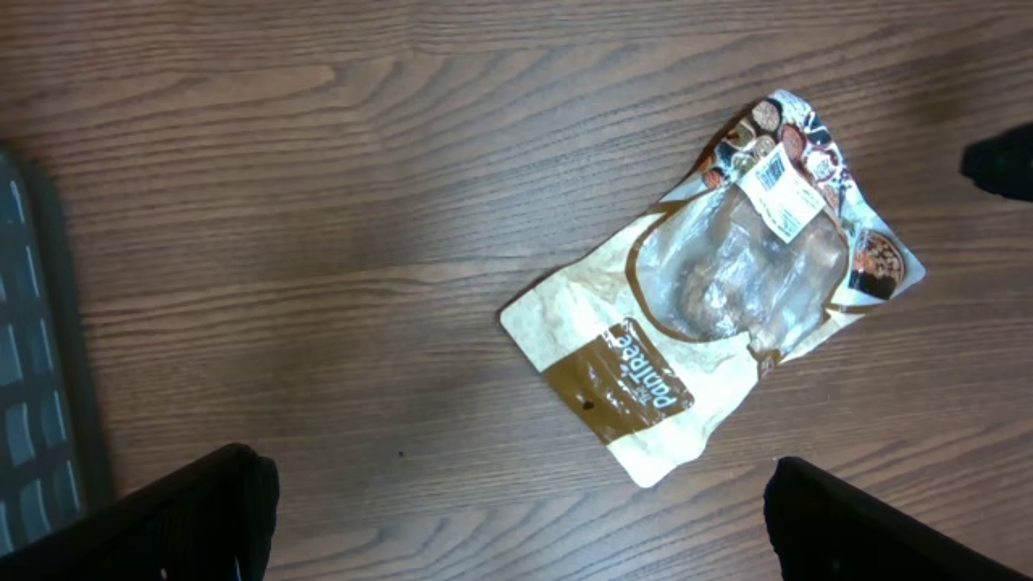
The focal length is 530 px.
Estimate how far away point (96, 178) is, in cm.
29.9
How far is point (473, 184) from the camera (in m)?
0.322
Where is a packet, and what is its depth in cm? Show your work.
Position in the image: (759, 260)
Edge pixels: (568, 406), (852, 180)
Apparent size = sqrt((852 - 568)^2 + (406 - 180)^2) = 363 px
Real size: about 23.0 cm
Distance = focal length * real size / apparent size = 530 * 23.0 / 363 = 33.6 cm
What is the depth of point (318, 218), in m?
0.314
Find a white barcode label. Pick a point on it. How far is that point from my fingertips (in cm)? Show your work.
Where the fingertips would meet: pixel (514, 476), depth: about 9.5 cm
White barcode label: pixel (783, 196), depth: about 32.1 cm
Forward = object depth - fingertip depth = 32.1 - 9.5 = 22.6 cm
Right of the fingertips: about 16.4 cm
Down from the fingertips: about -9.2 cm
Straight-line distance = sqrt(forward^2 + right^2 + down^2) = sqrt(22.6^2 + 16.4^2 + (-9.2)^2) = 29.4 cm
